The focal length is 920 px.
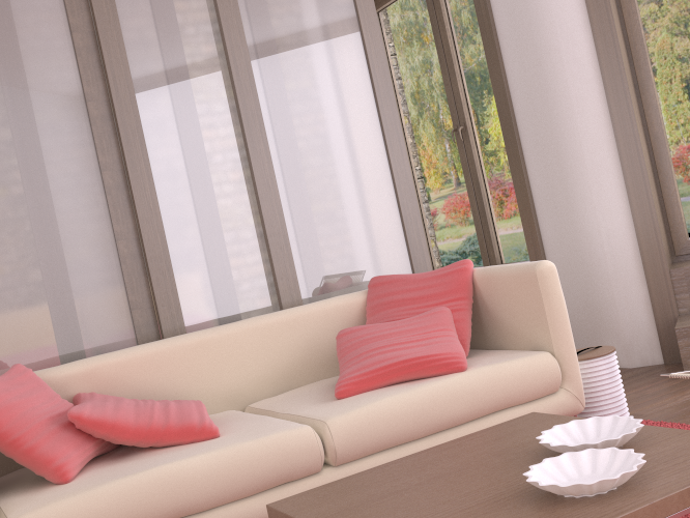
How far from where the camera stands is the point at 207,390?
3.64m

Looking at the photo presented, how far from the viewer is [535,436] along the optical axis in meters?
2.39

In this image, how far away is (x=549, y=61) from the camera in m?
4.98

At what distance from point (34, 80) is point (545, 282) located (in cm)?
222

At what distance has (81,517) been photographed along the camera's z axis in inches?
103

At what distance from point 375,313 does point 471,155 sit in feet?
8.89

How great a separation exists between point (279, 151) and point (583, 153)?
174 cm

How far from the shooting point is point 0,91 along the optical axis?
3.71m

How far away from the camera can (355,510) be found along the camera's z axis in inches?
82.1

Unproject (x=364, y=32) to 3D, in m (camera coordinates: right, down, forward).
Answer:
(0.09, -1.08, 4.36)

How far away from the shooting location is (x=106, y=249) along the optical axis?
3.85 m

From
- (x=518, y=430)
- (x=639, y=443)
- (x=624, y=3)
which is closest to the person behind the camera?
(x=639, y=443)

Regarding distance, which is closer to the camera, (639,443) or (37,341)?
(639,443)

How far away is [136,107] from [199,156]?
1.13 feet

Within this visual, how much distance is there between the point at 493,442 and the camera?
7.93 ft

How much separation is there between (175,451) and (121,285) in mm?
1111

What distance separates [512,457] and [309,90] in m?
2.41

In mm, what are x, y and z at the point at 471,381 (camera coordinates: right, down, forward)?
(444, 429, 3235)

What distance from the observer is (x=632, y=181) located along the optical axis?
4783 mm

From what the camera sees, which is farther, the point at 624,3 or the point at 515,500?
the point at 624,3

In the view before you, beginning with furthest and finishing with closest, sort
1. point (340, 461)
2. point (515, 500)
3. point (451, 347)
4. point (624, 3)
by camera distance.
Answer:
point (624, 3), point (451, 347), point (340, 461), point (515, 500)

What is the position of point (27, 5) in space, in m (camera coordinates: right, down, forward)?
(-1.32, -1.05, 3.78)

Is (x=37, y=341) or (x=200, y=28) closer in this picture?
(x=37, y=341)
